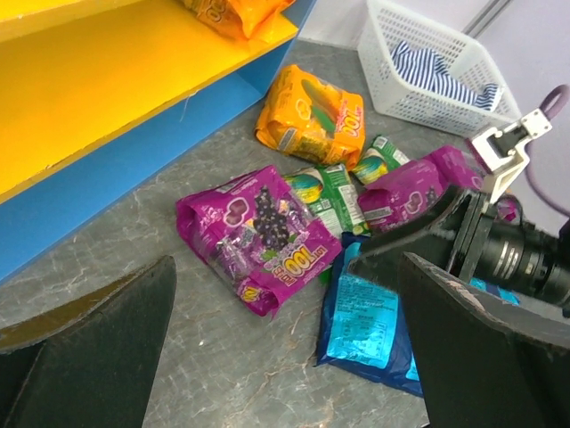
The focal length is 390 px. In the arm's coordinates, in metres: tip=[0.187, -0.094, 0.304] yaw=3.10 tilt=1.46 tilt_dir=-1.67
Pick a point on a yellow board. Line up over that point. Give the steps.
Yellow board: at (23, 102)
Going straight down, the gripper lands at: (167, 383)
Error right in the image ≈ -0.163 m
Error up in the image ≈ 0.177 m
Image right, in the arm's axes = (cos(yaw), sin(yaw)) = (cos(3.10), sin(3.10)) = (-0.999, 0.042)
Image up, in the arm's axes = (-sin(yaw), cos(yaw)) = (-0.042, -0.999)
Move = error right * image right + error up * image up = -0.163 * (-0.999, 0.042) + 0.177 * (-0.042, -0.999) = (0.155, -0.184) m
Target = tip + move = (0.187, -0.094) + (0.155, -0.184) = (0.342, -0.278) m
Length of the move = sqrt(0.155^2 + (-0.184)^2) = 0.241 m
Lined up before moving (within 0.02 m)? 0.241 >= 0.02, so no
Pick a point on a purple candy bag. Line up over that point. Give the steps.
Purple candy bag: at (248, 227)
Going straight down, the gripper lands at: (167, 383)
Error right in the image ≈ 0.057 m
Error up in the image ≈ 0.160 m
Image right, in the arm's axes = (cos(yaw), sin(yaw)) = (cos(3.10), sin(3.10)) = (-0.999, 0.042)
Image up, in the arm's axes = (-sin(yaw), cos(yaw)) = (-0.042, -0.999)
Move = error right * image right + error up * image up = 0.057 * (-0.999, 0.042) + 0.160 * (-0.042, -0.999) = (-0.064, -0.157) m
Target = tip + move = (0.187, -0.094) + (-0.064, -0.157) = (0.123, -0.251) m
Length of the move = sqrt((-0.064)^2 + (-0.157)^2) = 0.170 m
Lined up before moving (within 0.02 m)? 0.170 >= 0.02, so no
